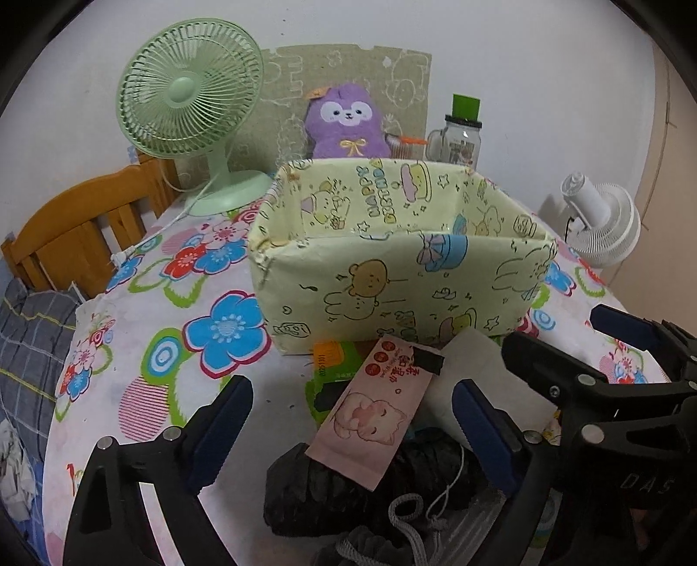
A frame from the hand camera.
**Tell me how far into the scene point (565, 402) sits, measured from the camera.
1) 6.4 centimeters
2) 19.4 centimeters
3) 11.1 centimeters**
1)

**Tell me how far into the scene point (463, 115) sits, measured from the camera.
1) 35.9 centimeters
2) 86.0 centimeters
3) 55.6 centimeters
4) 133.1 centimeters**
1)

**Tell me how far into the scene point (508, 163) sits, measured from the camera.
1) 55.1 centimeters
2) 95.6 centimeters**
1)

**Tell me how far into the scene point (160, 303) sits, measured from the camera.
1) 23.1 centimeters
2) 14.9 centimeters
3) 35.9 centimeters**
1)

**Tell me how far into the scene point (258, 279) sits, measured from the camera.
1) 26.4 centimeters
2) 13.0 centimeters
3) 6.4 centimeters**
2)

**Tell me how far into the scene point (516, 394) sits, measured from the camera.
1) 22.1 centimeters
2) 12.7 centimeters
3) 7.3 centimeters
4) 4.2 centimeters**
2)

